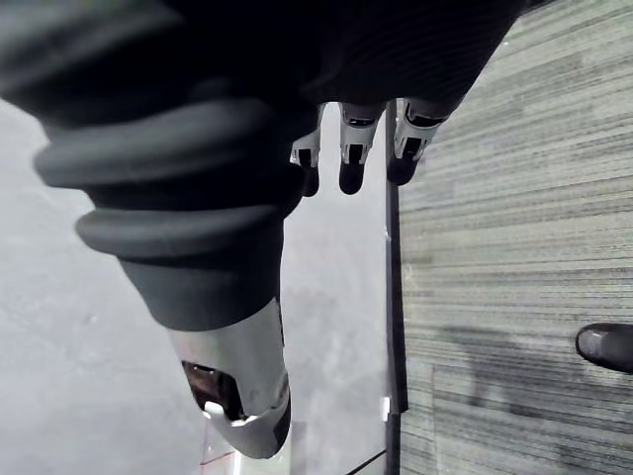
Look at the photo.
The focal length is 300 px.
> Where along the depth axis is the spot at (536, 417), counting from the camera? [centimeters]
Roughly 47.8 cm
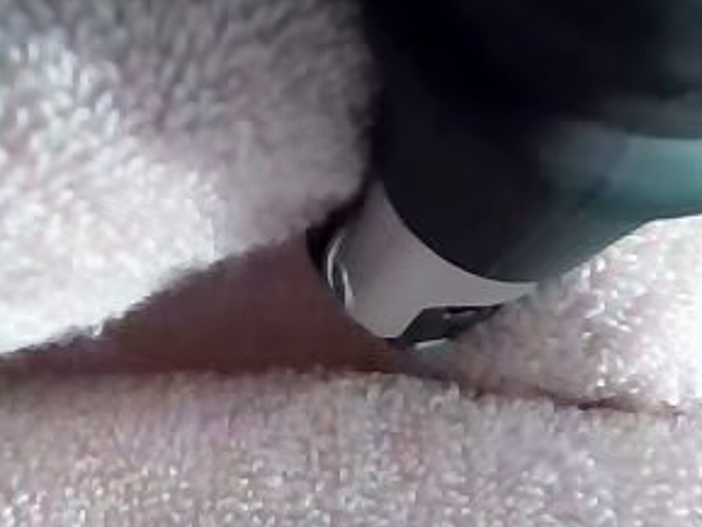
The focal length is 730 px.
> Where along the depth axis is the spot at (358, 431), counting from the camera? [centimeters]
Roughly 10.4 cm
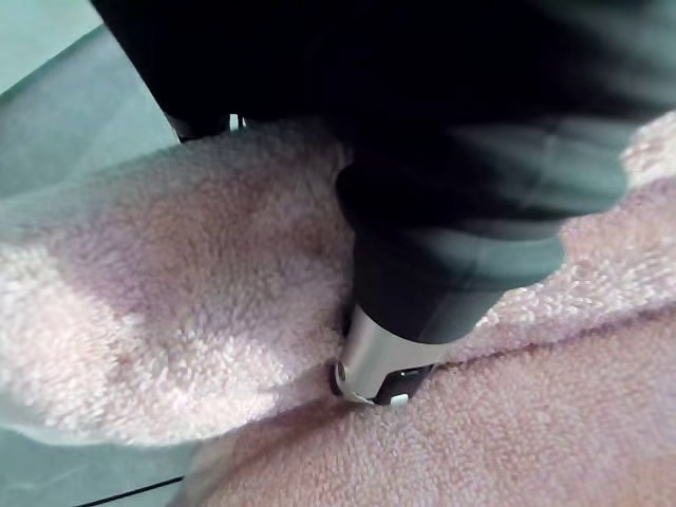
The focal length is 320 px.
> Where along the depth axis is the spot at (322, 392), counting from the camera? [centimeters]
Roughly 10.2 cm
